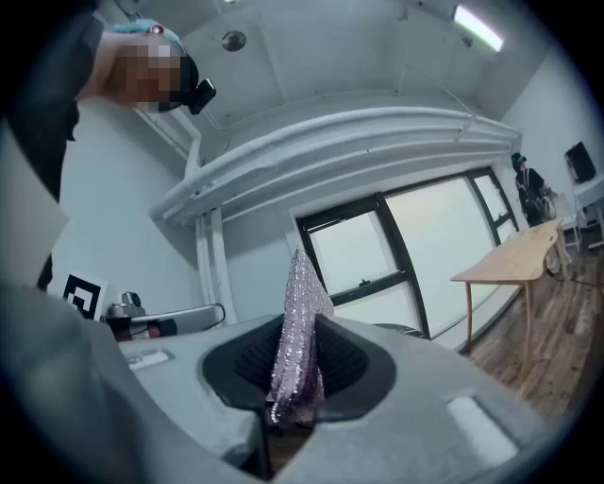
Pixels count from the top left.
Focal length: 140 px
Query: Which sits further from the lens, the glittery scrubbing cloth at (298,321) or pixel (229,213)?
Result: pixel (229,213)
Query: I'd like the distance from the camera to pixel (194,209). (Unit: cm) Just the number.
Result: 104.3
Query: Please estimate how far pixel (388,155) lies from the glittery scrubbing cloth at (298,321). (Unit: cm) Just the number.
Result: 165.3
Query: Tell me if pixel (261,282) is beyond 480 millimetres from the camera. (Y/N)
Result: Y
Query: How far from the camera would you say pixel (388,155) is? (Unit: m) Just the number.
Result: 1.168
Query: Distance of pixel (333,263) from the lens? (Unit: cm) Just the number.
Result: 142.9
